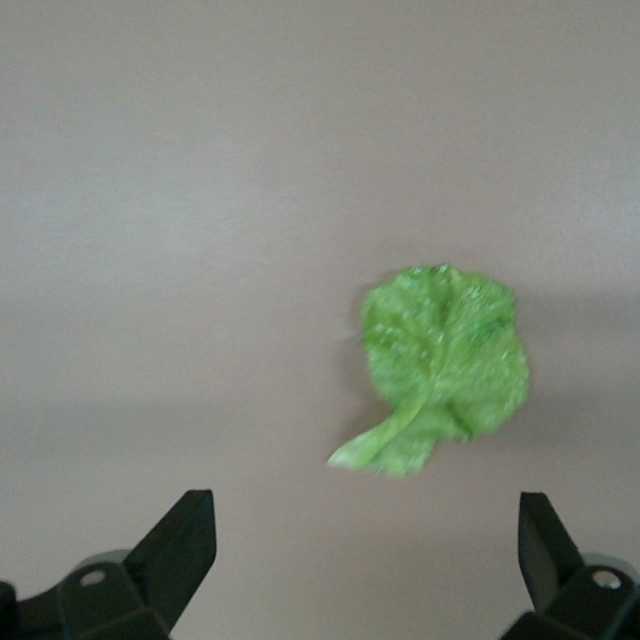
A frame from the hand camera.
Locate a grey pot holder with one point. I don't see the grey pot holder anywhere in the frame.
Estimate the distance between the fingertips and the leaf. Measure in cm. Roughly 19.6cm
